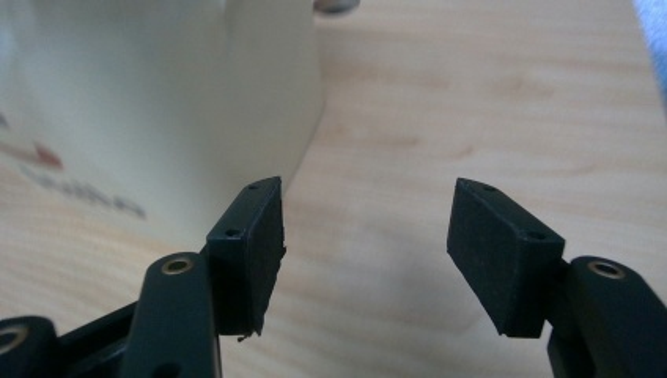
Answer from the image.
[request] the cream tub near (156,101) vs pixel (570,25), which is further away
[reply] pixel (570,25)
